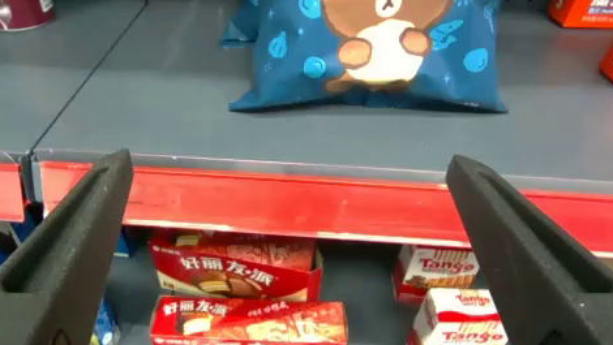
Operator: The spot at pixel [331, 176] — depth?
Robot: 282 mm
Operator: Does the spot at pixel [407, 271] appear closer to the camera than the spot at pixel [532, 221] in this picture? Yes or no?
Robot: no
Operator: Based on this photo, what's the distance between the spot at pixel [532, 221] and the spot at pixel [594, 300]?
Robot: 23 mm
Operator: Compute the depth of the spot at pixel [245, 192] in camera coordinates.
Robot: 276 mm
Operator: Could you tell me how far apart the spot at pixel [566, 337] and the spot at pixel [90, 259] really are?
Robot: 93 mm
Operator: Distance of the spot at pixel [566, 337] from the lens?
Robot: 81 mm
